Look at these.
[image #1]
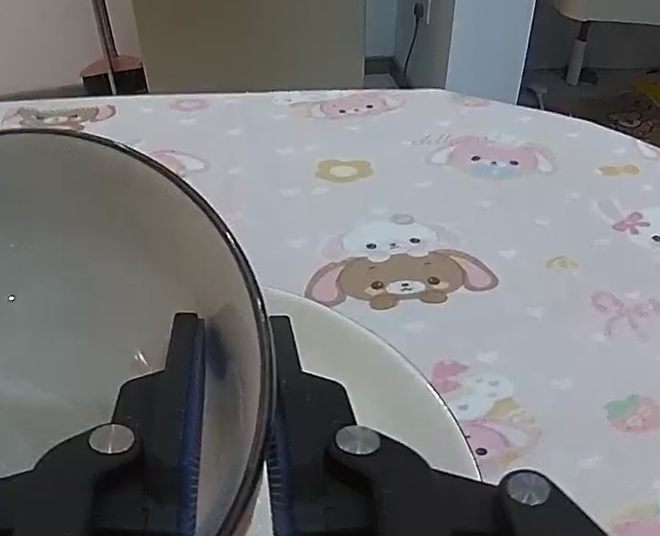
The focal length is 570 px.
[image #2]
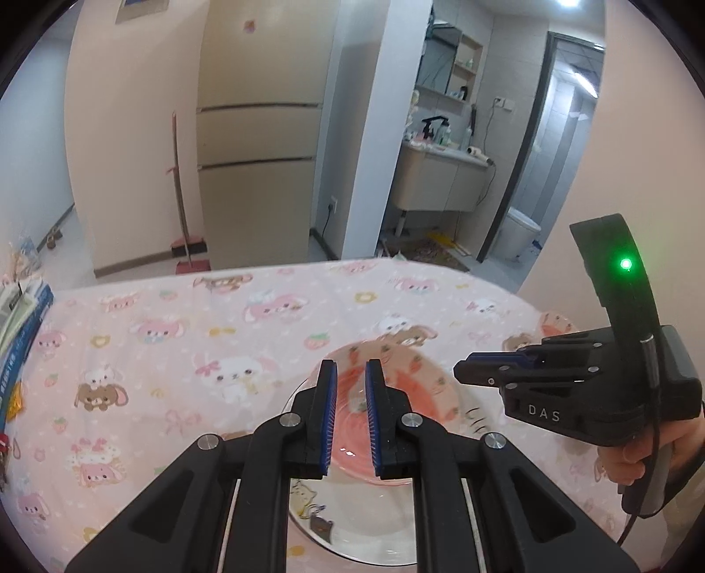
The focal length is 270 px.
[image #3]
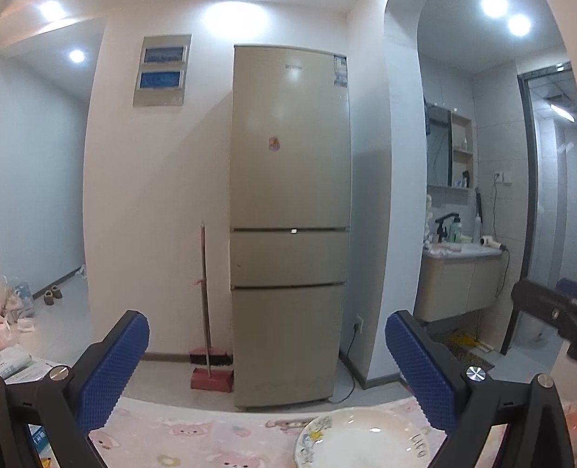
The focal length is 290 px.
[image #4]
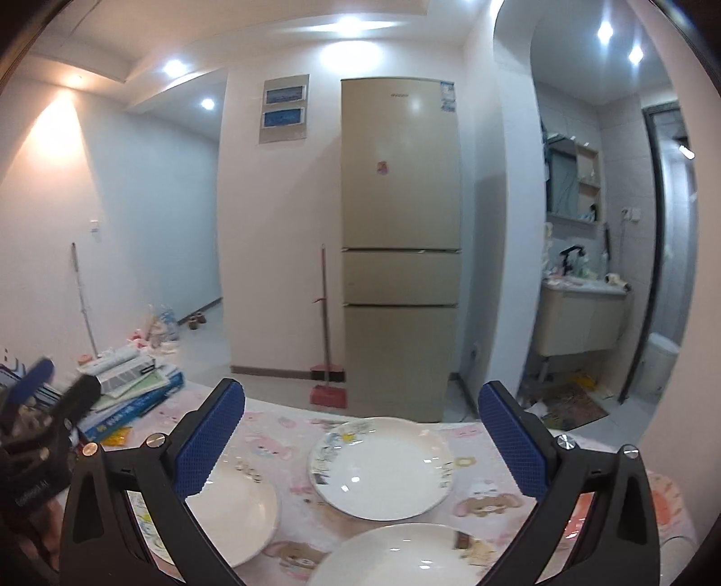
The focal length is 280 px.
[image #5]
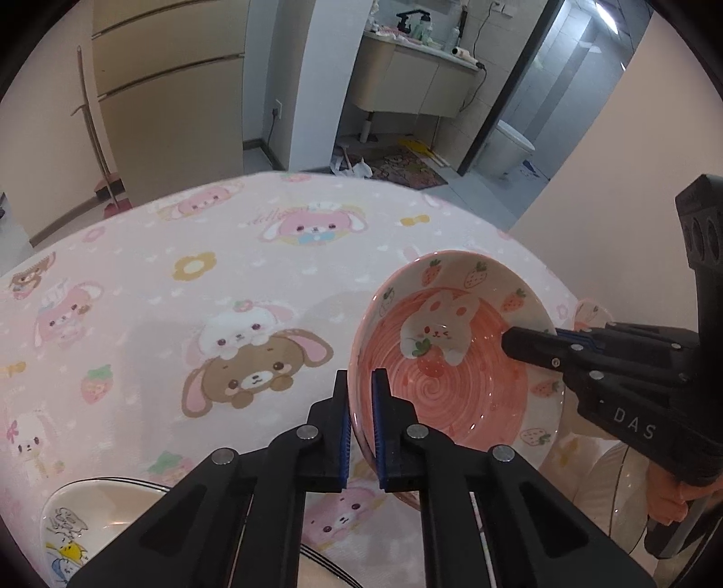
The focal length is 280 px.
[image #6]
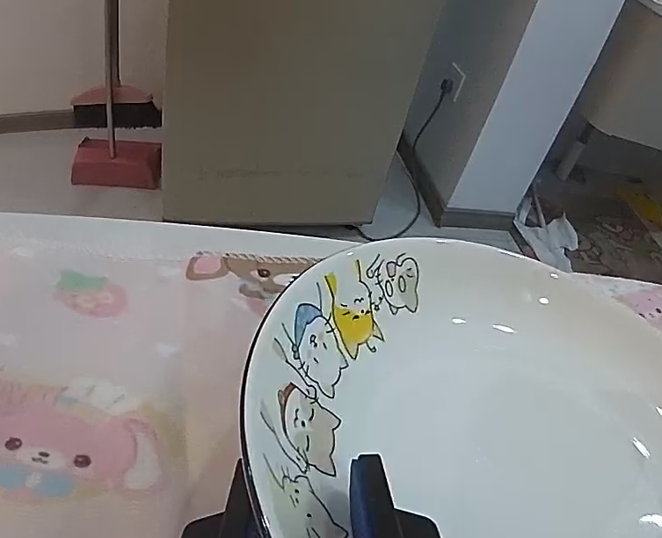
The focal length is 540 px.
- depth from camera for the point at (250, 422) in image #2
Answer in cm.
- 23.5 centimeters
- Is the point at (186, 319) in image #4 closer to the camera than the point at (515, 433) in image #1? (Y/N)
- N
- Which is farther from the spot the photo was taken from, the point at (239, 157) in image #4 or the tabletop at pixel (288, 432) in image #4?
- The point at (239, 157) in image #4
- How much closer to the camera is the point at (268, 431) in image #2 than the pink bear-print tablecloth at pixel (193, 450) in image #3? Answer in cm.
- 24.9 centimeters
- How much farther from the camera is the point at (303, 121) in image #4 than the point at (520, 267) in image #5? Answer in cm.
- 118.7 centimeters
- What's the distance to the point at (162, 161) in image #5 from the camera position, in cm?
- 73.0 centimeters
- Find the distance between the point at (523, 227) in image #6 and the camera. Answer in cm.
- 160.4 centimeters
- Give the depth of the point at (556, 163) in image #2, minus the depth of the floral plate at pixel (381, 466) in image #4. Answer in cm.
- 192.1 centimeters
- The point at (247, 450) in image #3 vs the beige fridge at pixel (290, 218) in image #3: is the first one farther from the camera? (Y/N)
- N
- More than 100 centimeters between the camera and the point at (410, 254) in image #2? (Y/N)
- Y
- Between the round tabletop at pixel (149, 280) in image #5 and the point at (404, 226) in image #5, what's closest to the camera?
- The round tabletop at pixel (149, 280) in image #5
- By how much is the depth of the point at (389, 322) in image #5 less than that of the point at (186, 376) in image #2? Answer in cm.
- 11.1 centimeters
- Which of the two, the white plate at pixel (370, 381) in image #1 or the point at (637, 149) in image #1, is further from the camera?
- The point at (637, 149) in image #1
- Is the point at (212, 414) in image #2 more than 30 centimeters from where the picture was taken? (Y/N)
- N
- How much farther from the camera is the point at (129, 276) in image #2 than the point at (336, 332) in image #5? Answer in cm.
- 111.3 centimeters
